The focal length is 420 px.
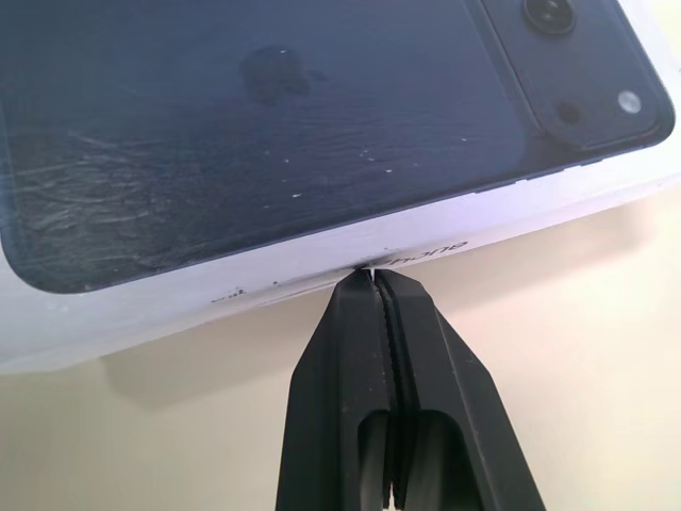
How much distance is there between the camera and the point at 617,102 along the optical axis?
10.7cm

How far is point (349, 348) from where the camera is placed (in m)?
0.067

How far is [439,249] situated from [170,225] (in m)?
0.062

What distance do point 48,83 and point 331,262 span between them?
68mm

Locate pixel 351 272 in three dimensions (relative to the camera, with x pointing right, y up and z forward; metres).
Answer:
(0.004, -0.004, 0.091)

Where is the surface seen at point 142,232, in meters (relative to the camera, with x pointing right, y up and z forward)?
(-0.037, 0.004, 0.081)

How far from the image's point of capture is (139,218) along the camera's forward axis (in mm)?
81

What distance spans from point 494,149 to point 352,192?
0.036 meters

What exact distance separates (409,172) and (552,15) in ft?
0.212

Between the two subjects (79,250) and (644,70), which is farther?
(644,70)

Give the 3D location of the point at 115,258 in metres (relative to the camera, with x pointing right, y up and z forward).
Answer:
(-0.042, -0.001, 0.079)

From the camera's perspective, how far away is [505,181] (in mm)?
96

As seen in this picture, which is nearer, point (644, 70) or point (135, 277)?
point (135, 277)

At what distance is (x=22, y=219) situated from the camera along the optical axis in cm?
7.9

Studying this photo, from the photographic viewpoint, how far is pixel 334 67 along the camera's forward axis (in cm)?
9.5

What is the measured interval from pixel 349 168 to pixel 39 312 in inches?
2.57

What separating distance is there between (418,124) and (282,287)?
0.048 meters

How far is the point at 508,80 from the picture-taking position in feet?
0.335

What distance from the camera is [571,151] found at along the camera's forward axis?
0.101m

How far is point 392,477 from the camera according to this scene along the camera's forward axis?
6.4cm
